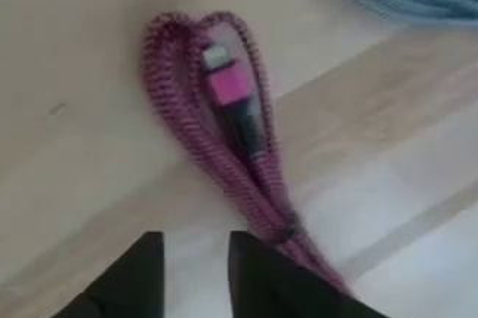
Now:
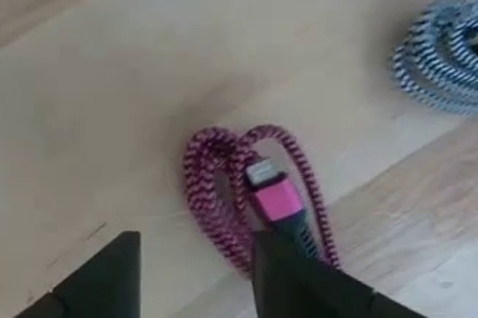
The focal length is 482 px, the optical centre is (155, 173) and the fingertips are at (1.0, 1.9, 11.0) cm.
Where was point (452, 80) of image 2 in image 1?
out of view
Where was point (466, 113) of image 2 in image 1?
[399, 21]
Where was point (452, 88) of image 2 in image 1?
out of view
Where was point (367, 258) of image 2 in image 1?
[303, 154]
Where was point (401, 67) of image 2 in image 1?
out of view
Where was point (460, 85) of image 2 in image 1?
out of view
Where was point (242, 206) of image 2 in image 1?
[196, 90]
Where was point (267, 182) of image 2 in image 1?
[220, 67]
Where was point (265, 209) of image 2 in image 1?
[216, 93]
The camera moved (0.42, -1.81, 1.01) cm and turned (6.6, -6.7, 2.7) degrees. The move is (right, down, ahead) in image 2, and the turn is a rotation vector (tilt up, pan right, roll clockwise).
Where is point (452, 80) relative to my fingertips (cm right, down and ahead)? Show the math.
Match in image 1: out of view, so can't triangulate
Depth by eye: about 13.0 cm
Right of the camera = (x - centre x) * depth / focal length = (452 - 155) * 13.0 / 482 = 8.0 cm
Down from the camera = (y - centre y) * depth / focal length = (80 - 173) * 13.0 / 482 = -2.5 cm
From the fingertips = (right, down, depth) - fingertips = (8.0, -2.5, 13.0) - (1.0, 1.9, 11.0) = (7.0, -4.4, 2.0) cm
Between the fingers? no
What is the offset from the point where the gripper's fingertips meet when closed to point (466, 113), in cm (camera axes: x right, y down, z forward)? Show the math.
Match in image 1: (399, 21)
Lens distortion: small
With the camera's turn undone = (399, 21) rotated by (-6.6, 6.7, -2.7) degrees = (459, 59)
Shift in y = 59 - 113 = -54 px
Pixels from centre = 59 - 173 = -114 px
Depth = (focal length * move down - pixels from centre * move ahead) / shift = (482 * (-1.81) - (-114) * 1.01) / (-54) = (-872.42 - (-115.14)) / (-54) = -757.28 / (-54) = 14.0 cm
Right of the camera: about 9.2 cm
Down from the camera: about -1.8 cm
From the fingertips = (right, down, depth) - fingertips = (9.2, -1.8, 14.0) - (1.0, 1.9, 11.0) = (8.2, -3.7, 3.0) cm
Between the fingers? no
